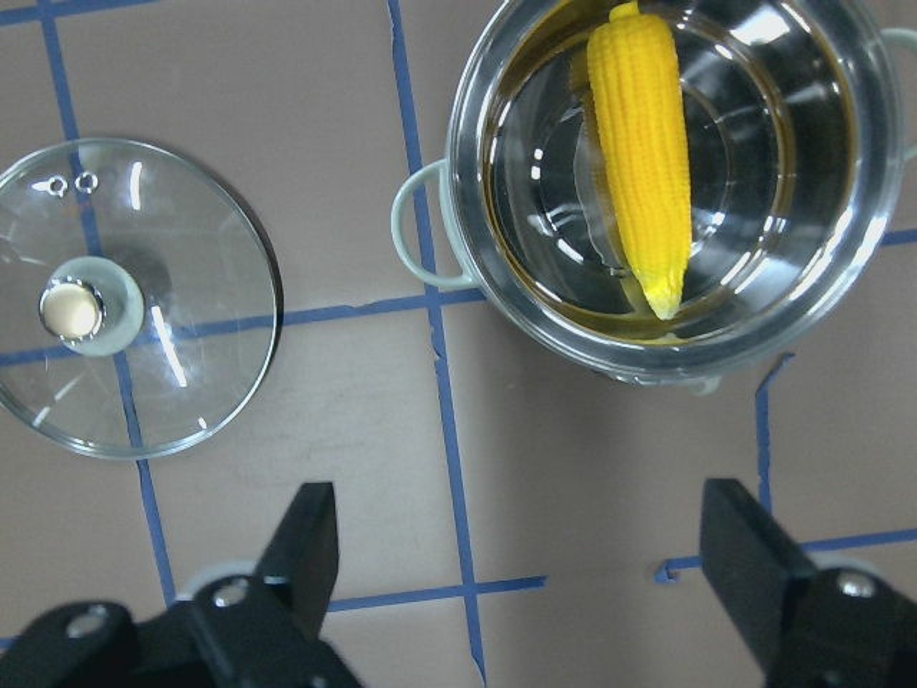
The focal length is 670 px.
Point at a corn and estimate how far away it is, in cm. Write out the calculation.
Pixel: (632, 58)
Edge pixels: (605, 165), (687, 155)
Apparent size = √((687 - 605)² + (165 - 155)²) = 83 px
Actual size ≈ 4.7 cm
Distance from the camera = focal length · actual size / apparent size = 670 · 4.7 / 83 = 37.9 cm
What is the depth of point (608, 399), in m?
0.508
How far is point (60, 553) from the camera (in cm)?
52.6
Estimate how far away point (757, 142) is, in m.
0.428
